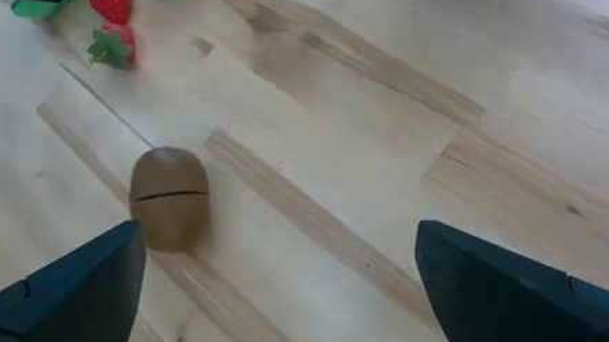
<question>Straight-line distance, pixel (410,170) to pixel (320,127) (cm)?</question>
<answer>~6.1 cm</answer>
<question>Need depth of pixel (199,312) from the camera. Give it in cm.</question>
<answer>~28.1 cm</answer>
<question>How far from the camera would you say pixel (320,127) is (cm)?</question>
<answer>~28.7 cm</answer>
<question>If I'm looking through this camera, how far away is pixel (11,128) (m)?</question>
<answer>~0.362 m</answer>
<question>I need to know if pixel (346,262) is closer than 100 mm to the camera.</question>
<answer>nope</answer>
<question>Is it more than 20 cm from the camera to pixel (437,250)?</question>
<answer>nope</answer>
